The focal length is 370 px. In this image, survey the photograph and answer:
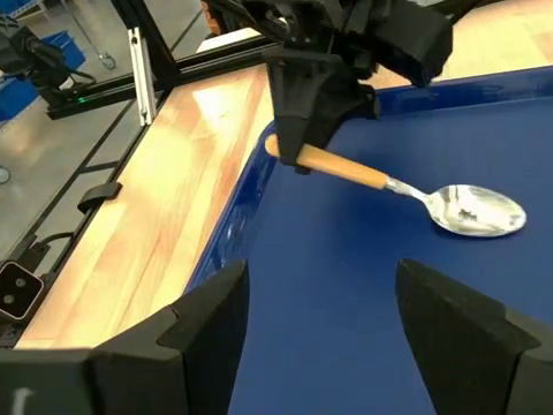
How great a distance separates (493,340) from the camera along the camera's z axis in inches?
2.44

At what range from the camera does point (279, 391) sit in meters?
0.23

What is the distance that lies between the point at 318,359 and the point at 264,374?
0.121 ft

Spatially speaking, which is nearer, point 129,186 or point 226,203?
point 226,203

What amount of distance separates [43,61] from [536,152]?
744 millimetres

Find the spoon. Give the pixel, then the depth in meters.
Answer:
(478, 213), 0.261 meters

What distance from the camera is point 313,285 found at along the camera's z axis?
27.7 cm

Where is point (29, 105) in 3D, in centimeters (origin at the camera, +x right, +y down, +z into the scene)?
(-198.8, -82.0, 302.9)

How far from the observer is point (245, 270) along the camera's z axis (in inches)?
4.01

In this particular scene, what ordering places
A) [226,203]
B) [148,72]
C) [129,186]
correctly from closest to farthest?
[226,203], [129,186], [148,72]

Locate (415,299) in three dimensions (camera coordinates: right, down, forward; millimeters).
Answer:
(34, 23, 91)

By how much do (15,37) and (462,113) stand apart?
27.20 inches

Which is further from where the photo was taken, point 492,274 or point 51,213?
point 51,213

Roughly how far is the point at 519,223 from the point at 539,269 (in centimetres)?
3.4

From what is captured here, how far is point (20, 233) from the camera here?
228.2 cm

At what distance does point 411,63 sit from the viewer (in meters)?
0.26

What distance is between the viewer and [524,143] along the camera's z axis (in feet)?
1.00

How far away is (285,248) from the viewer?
0.31 meters
